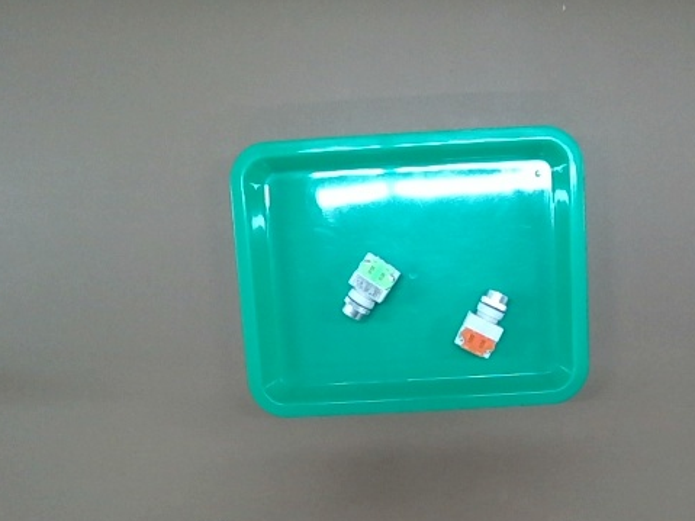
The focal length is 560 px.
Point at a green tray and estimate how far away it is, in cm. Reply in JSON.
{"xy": [473, 211], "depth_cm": 55.4}
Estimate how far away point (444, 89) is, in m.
0.540
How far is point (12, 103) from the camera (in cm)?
54.5
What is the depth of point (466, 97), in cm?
54.1
